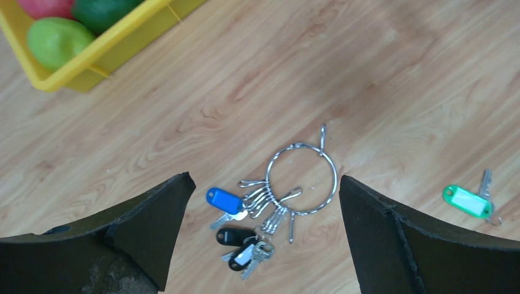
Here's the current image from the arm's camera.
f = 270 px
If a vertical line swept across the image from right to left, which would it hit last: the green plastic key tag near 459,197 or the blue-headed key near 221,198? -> The blue-headed key
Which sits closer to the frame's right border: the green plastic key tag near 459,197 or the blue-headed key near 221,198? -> The green plastic key tag
